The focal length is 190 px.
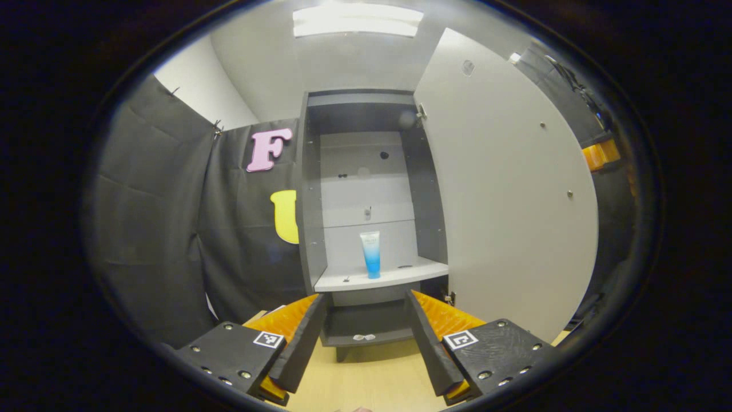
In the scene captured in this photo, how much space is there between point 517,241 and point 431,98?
477 millimetres

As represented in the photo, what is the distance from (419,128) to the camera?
0.557m

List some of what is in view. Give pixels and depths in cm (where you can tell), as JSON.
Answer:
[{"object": "open cabinet", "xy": [366, 189], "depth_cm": 75.5}, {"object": "wooden table", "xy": [366, 377]}, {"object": "door", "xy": [503, 189], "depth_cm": 24.2}, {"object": "shelf", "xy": [343, 280], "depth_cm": 44.9}]

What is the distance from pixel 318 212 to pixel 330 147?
35.5cm

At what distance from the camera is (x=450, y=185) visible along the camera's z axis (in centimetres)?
41.1

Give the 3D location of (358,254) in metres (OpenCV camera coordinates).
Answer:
(-0.022, 0.213, 0.705)

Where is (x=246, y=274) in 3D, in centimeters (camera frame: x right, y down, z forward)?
(-66.5, 43.3, 81.7)

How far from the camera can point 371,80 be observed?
5.983 ft

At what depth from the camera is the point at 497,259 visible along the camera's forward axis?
251 mm

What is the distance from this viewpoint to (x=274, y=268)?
33.59 inches

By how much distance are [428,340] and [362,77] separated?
8.455ft

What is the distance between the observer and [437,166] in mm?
468

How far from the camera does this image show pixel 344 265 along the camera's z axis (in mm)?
696

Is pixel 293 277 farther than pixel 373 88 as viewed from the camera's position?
Yes

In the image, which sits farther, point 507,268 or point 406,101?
point 406,101

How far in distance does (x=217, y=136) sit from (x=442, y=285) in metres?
1.710

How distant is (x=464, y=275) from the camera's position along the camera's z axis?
0.352 meters
